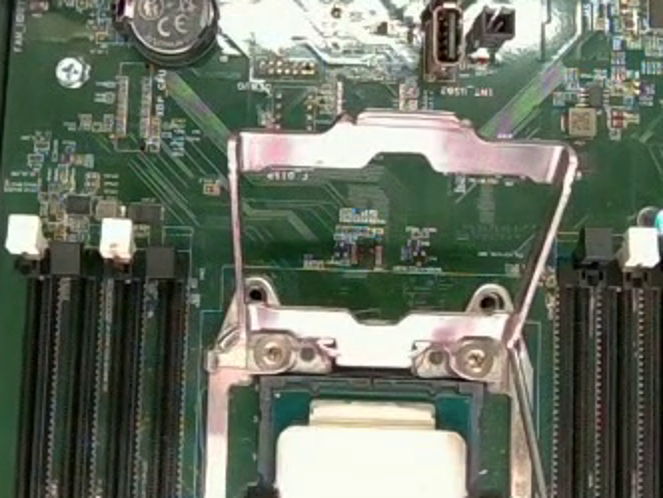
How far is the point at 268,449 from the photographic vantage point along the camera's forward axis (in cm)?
18.3

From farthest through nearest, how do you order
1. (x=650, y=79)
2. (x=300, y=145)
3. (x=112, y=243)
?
1. (x=650, y=79)
2. (x=112, y=243)
3. (x=300, y=145)

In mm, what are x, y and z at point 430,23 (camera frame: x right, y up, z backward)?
(23, 53, -182)

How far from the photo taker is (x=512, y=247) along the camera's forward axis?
0.190 m

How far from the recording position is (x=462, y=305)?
190 mm

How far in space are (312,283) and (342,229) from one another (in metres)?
0.015

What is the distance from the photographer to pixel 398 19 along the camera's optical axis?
190mm

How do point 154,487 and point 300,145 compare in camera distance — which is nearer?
point 300,145

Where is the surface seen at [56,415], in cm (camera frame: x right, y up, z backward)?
(-6.3, -3.8, -18.4)

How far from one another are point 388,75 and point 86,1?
0.076 m

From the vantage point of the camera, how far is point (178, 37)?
182 millimetres

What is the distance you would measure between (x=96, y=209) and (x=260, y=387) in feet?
0.187

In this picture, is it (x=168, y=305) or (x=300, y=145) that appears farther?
(x=168, y=305)

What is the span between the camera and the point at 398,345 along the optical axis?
18.2cm

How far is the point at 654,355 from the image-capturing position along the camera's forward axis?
0.611 ft

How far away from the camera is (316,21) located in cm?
19.0

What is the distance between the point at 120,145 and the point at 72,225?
0.073ft

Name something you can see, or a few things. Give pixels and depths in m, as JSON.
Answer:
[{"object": "cpu cover", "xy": [400, 143], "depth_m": 0.136}]
